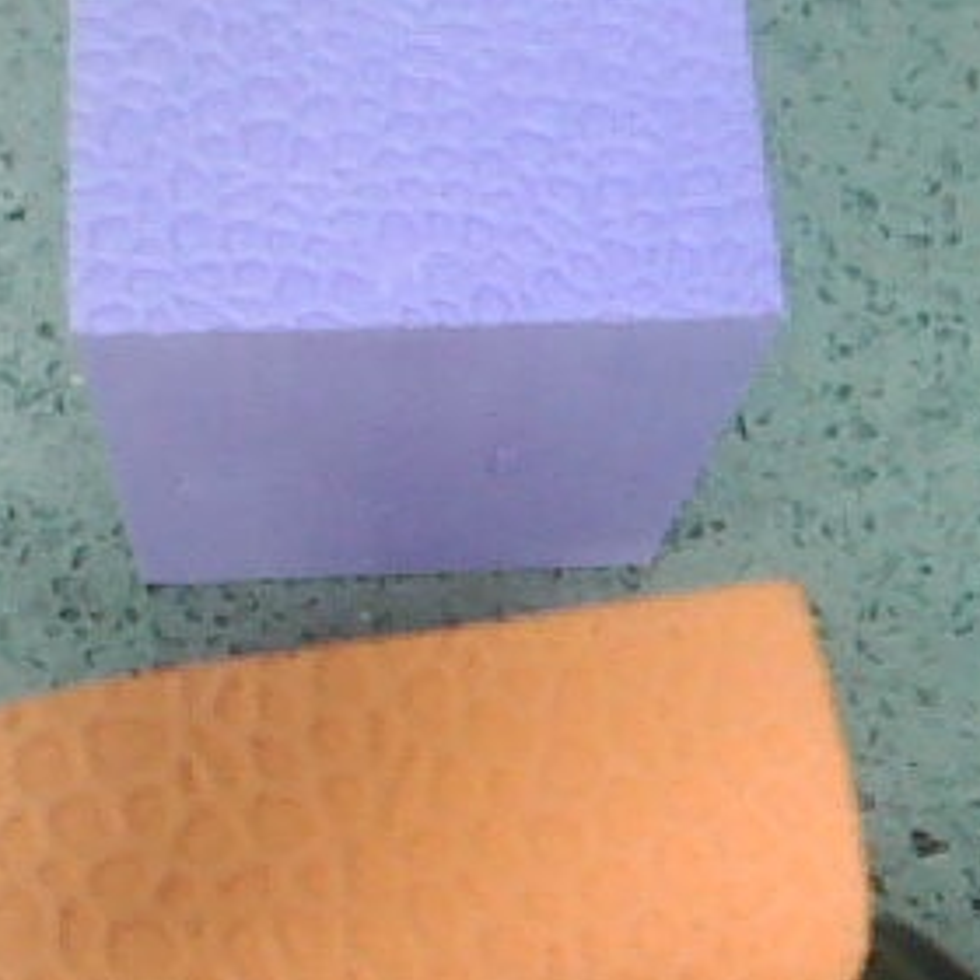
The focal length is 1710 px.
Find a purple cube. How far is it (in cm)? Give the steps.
Location: (432, 302)
Endpoints: (71, 232), (771, 232)
Span in pixels = 771 - 71 = 700 px
True span ~ 5.9 cm
Distance = focal length * true span / span in pixels = 1710 * 5.9 / 700 = 14.4 cm
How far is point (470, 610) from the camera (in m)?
0.20
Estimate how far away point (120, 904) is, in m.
0.10
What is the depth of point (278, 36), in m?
0.15
